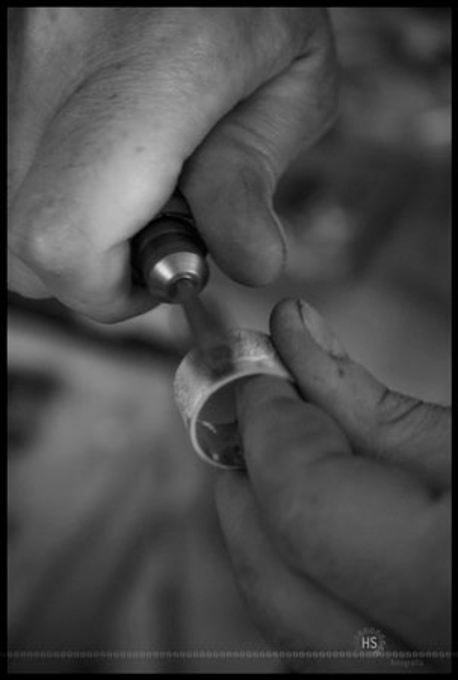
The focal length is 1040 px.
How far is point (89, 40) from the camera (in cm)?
32.3
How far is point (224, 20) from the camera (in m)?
0.32
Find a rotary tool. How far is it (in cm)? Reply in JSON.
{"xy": [176, 265], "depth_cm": 28.6}
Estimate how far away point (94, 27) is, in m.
0.33
